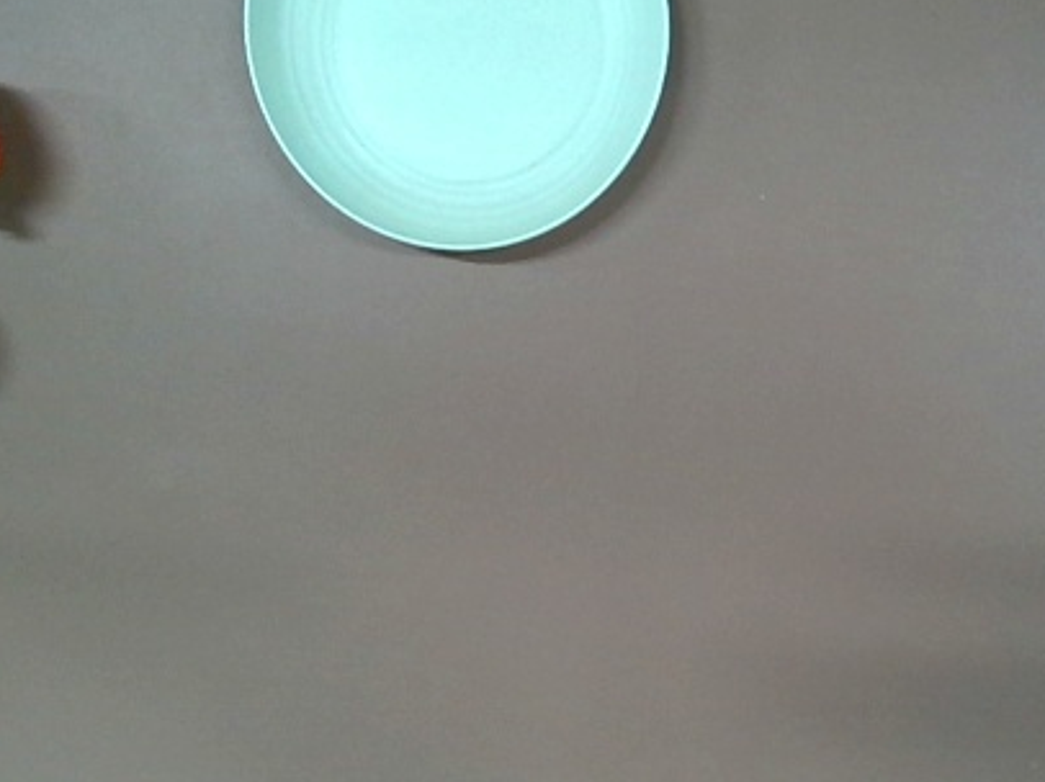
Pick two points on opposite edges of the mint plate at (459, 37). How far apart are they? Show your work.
Actual span ≈ 22.9 cm
Opposite edges: (245, 45), (670, 45)
Span in the image = 670 - 245 = 425 px
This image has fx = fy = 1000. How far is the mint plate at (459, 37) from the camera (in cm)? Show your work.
Depth = focal length × actual span / span in the image = 1000 × 22.9 / 425 = 53.9 cm
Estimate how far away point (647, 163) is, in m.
0.558
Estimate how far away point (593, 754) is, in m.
0.619
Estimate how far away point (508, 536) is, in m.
0.598
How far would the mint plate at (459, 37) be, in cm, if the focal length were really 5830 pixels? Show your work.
Depth = focal length × actual span / span in the image = 5830 × 22.9 / 425 = 314.1 cm
